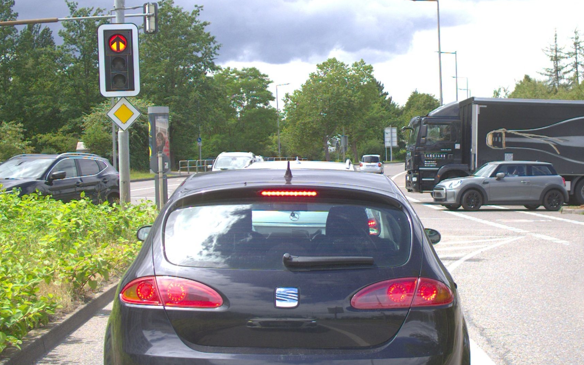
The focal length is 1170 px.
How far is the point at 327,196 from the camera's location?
215 inches

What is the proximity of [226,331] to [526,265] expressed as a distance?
12.5m

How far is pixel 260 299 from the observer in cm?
515

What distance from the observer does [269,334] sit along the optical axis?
5099 mm

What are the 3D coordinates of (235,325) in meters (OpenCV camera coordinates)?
(-0.25, 0.62, 5.10)

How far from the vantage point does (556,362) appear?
8932 millimetres

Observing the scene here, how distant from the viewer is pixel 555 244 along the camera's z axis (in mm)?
20720

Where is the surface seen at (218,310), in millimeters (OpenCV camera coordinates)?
(-321, 554, 5137)

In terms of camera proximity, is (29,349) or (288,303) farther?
(29,349)

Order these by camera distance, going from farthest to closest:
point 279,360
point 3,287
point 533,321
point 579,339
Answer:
1. point 533,321
2. point 579,339
3. point 3,287
4. point 279,360

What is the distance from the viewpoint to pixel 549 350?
9.44 m

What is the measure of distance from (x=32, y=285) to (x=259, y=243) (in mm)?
3614

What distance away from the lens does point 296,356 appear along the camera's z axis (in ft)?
16.6

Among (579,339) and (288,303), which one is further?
(579,339)

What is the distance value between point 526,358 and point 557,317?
2417 millimetres

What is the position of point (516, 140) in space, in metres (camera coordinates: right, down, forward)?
(7.28, -1.35, 37.95)

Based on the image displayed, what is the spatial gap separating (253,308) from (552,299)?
8.34 meters

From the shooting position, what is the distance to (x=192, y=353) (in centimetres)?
521

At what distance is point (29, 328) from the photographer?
27.4 feet

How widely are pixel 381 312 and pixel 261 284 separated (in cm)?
55

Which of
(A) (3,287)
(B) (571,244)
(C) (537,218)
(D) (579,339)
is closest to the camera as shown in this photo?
(A) (3,287)

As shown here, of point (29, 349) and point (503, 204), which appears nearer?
point (29, 349)

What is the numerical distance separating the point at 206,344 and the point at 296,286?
460mm
